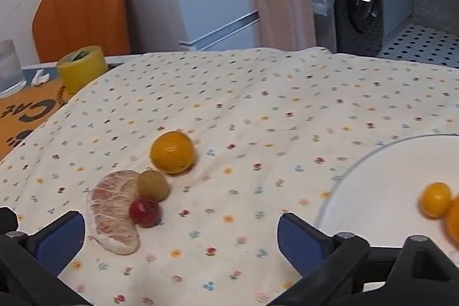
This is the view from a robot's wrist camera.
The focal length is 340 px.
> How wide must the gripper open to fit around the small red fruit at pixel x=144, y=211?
26 millimetres
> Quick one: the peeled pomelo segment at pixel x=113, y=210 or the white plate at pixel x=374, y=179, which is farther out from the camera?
I'd go with the peeled pomelo segment.
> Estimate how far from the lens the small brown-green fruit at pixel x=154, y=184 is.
Maybe 274 millimetres.
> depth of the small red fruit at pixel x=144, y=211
253 millimetres or so.
